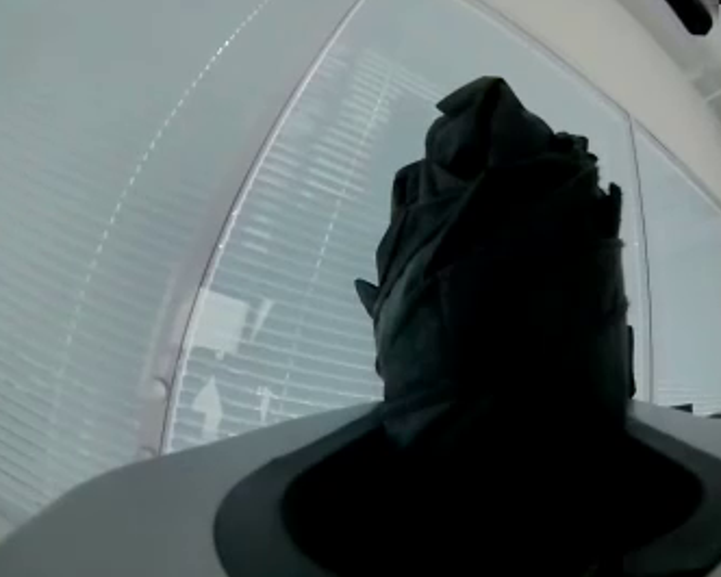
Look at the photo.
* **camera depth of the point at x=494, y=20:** 821mm
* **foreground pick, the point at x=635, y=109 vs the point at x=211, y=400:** The point at x=211, y=400
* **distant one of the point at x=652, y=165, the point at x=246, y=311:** The point at x=652, y=165
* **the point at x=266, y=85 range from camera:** 597mm
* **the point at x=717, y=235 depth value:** 1028mm
